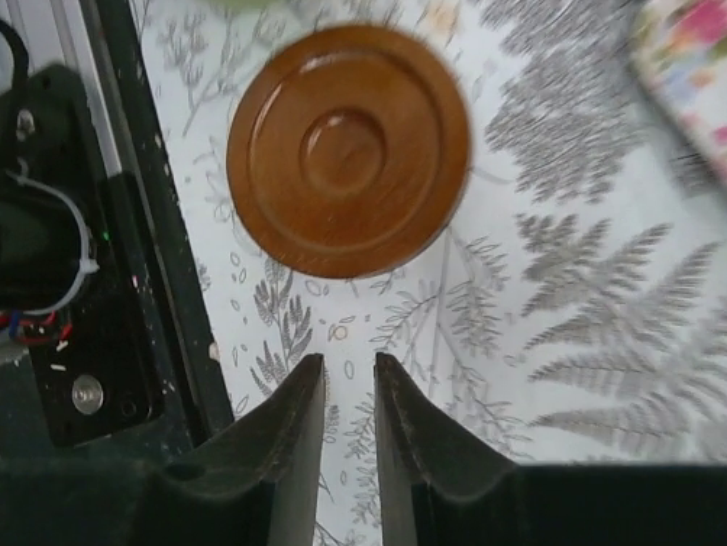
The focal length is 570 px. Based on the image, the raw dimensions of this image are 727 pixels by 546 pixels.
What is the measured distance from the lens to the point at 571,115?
0.225m

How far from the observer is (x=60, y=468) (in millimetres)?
34

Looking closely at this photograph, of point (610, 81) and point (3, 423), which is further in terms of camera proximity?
point (3, 423)

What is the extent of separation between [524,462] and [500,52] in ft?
0.541

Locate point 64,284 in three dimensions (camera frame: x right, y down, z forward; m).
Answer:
(-0.147, 0.006, 0.275)

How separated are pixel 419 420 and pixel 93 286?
243 millimetres

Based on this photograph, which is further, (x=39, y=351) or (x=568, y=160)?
(x=39, y=351)

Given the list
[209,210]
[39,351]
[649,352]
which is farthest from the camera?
[39,351]

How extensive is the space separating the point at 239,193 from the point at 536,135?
13.0 centimetres

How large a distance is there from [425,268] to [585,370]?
7.4 cm

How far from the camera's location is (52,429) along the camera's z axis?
294 mm

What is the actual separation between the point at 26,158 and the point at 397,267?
21.8cm

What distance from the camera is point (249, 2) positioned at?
256 millimetres

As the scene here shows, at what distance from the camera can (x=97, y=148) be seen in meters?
0.301

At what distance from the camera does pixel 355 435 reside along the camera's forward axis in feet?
0.804

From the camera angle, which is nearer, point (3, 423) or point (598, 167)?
point (598, 167)

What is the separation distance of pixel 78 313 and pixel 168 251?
0.056 m

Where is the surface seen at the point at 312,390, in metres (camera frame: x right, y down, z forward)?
(-0.011, 0.025, 0.119)

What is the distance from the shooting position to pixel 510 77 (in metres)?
0.233

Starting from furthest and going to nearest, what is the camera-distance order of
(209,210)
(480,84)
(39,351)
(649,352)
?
(39,351)
(209,210)
(480,84)
(649,352)

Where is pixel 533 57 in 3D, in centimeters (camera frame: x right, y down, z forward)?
(6.8, -8.6, 23.0)

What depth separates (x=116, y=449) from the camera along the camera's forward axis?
28.7 cm

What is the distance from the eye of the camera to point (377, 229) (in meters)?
0.240
